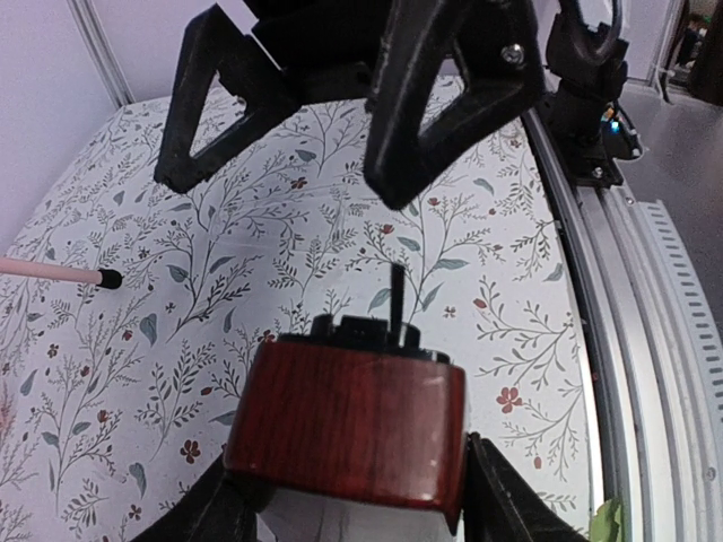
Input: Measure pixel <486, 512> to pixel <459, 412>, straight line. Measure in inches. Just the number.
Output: 0.9
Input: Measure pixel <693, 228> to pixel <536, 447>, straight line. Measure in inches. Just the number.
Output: 12.1
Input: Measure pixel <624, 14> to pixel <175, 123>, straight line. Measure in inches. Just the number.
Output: 15.5
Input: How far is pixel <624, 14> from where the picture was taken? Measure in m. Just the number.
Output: 0.252
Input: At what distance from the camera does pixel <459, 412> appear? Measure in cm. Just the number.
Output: 6.2
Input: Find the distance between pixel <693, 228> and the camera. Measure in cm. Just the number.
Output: 30.7
